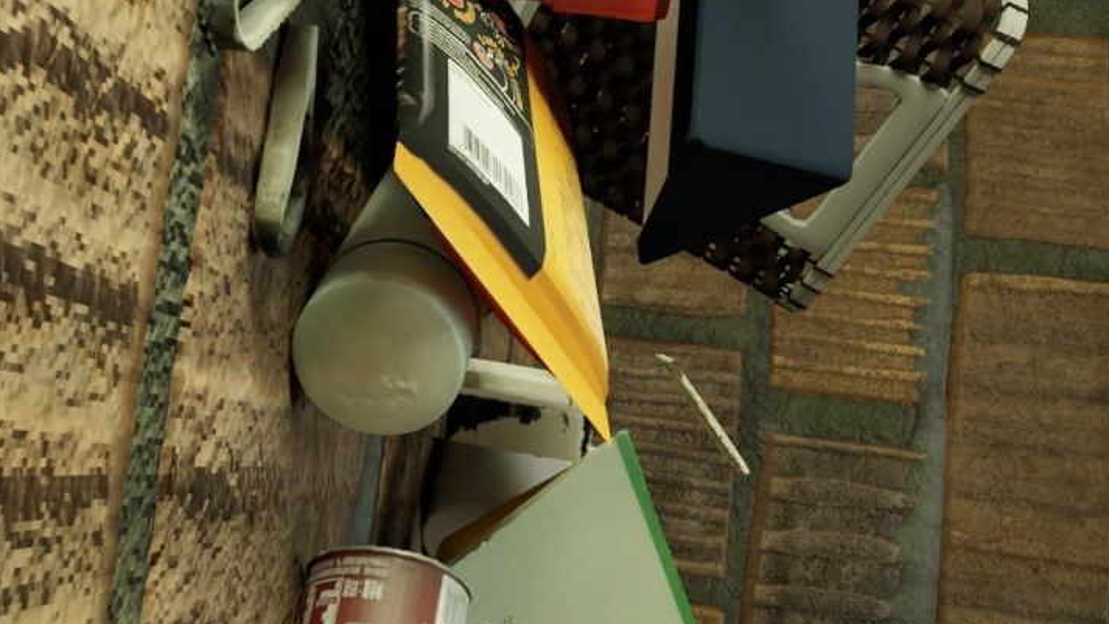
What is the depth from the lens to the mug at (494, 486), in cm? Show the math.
Edge pixels: (427, 554), (560, 458)
Real size parallel to the image plane ~ 10.6 cm
Size in pixels = sqrt((560 - 427)**2 + (554 - 458)**2) = 164 px
Focal length ~ 1430 px
Depth = focal length * real size / size in pixels = 1430 * 10.6 / 164 = 92.4 cm
